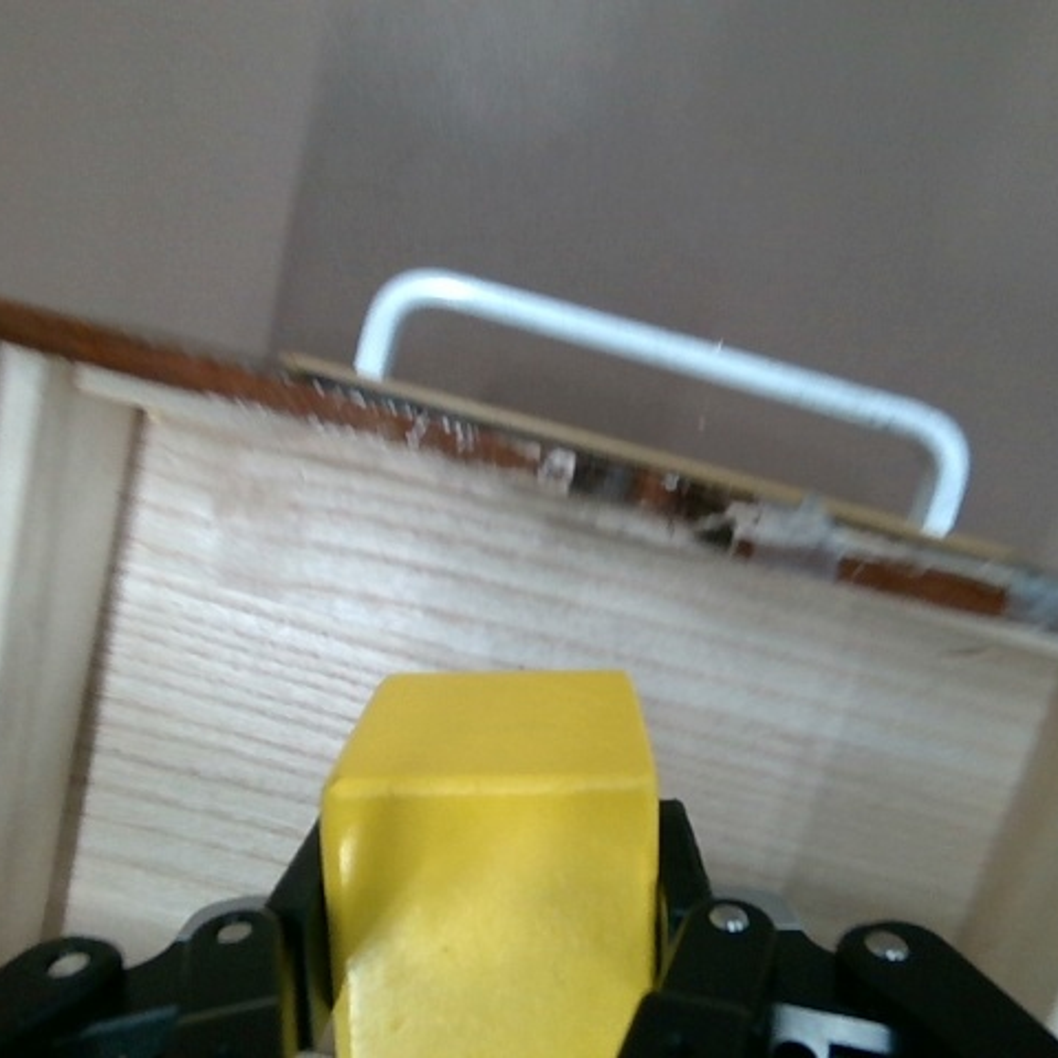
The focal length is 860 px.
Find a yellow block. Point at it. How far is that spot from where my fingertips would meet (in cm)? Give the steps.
Where the fingertips would meet: pixel (502, 843), depth ≈ 16.4 cm
Yellow block: pixel (488, 799), depth ≈ 11.8 cm
Forward = object depth - fingertip depth = 11.8 - 16.4 = -4.6 cm
Right of the fingertips ≈ 0.1 cm
Down from the fingertips ≈ -2.3 cm
Total distance = √(forward² + right² + down²) = √((-4.6)² + 0.1² + (-2.3)²) = 5.1 cm
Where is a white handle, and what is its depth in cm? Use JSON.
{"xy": [428, 287], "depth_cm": 21.7}
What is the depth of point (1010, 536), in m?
0.373
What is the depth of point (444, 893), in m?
0.120
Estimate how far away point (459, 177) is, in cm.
33.9
